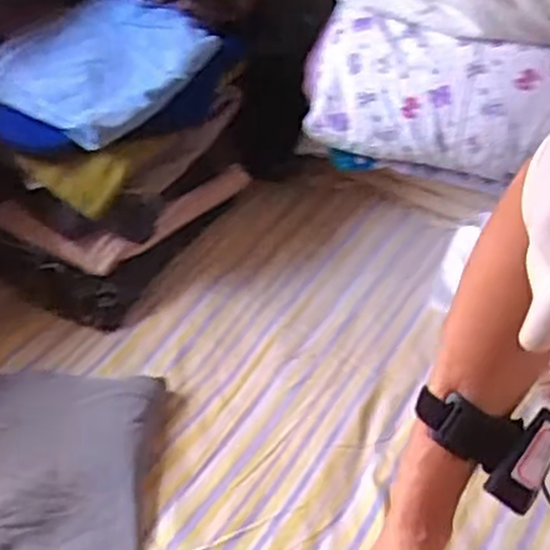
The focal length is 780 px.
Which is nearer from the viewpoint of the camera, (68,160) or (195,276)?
(68,160)

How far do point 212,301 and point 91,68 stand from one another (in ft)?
1.20

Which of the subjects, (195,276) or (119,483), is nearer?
(119,483)

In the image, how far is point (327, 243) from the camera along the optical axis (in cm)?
125.6

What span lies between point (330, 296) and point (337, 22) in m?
0.41

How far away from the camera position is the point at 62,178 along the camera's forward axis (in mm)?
1094

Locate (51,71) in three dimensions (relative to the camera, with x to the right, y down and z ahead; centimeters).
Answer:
(-30.5, -28.0, 111.4)

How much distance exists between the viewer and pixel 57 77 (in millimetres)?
1113

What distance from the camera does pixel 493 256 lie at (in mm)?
485

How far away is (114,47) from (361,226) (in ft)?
1.51

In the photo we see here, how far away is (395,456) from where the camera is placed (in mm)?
957

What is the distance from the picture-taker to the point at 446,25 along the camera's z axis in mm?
1043

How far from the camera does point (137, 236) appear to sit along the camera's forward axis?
46.11 inches

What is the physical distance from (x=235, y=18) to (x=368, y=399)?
67.8cm

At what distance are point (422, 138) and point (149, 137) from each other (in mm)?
390

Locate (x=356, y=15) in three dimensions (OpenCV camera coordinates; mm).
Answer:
(123, -384, 1158)

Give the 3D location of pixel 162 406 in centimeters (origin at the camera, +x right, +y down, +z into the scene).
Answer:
(-14.6, 17.2, 102.9)

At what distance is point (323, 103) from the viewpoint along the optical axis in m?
1.17

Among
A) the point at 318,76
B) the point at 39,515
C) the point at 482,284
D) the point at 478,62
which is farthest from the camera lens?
the point at 318,76

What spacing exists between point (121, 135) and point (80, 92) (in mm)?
84

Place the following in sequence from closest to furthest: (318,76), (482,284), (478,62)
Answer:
1. (482,284)
2. (478,62)
3. (318,76)

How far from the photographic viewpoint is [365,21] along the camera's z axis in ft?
3.71
